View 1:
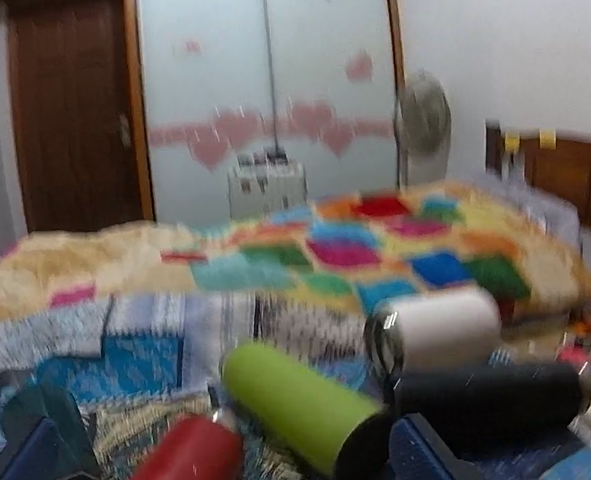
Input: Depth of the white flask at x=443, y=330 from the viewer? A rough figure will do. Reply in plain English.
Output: It's roughly 0.4 metres from the lens.
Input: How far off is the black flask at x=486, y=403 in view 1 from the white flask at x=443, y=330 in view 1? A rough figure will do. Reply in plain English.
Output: ~0.1 metres
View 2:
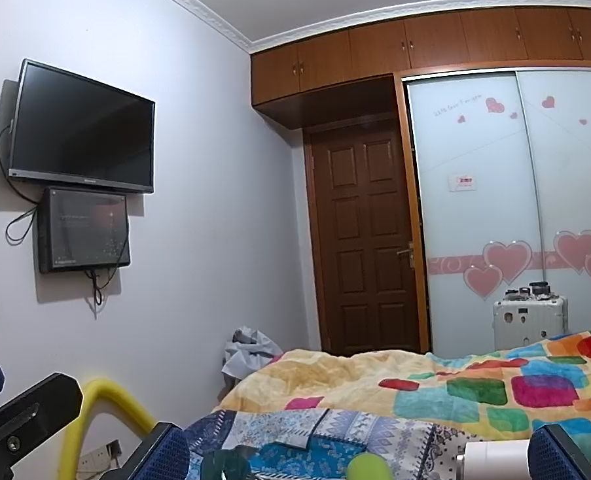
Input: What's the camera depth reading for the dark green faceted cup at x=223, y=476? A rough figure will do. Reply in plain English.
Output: About 0.5 metres from the camera.
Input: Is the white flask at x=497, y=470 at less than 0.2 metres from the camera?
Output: no
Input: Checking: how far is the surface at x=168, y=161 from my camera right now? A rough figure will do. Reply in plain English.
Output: Roughly 1.9 metres from the viewpoint.
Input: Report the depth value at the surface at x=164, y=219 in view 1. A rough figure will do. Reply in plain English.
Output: Looks like 2.2 metres.
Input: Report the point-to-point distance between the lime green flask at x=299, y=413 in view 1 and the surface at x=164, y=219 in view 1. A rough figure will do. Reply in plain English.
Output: I'd say 2.0 metres.
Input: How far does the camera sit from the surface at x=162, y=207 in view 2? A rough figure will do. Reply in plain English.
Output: The surface at x=162, y=207 in view 2 sits about 1.9 metres away.
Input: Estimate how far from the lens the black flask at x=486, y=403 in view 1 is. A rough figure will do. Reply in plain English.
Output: 0.3 metres.
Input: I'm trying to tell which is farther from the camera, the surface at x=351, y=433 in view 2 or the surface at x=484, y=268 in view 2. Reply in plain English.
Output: The surface at x=484, y=268 in view 2 lies farther out.
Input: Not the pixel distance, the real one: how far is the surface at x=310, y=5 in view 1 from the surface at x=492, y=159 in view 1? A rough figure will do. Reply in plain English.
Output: It comes to 1.3 metres.
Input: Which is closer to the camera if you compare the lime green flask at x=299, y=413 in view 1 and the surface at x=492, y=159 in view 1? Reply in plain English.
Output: The lime green flask at x=299, y=413 in view 1 is closest.
